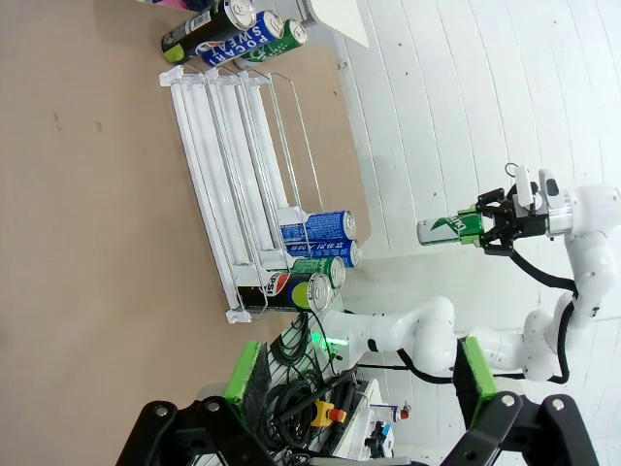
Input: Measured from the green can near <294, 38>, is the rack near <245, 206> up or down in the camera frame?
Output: down
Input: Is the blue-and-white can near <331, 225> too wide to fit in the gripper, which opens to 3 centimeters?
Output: yep
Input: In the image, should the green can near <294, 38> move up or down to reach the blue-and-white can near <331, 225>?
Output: down
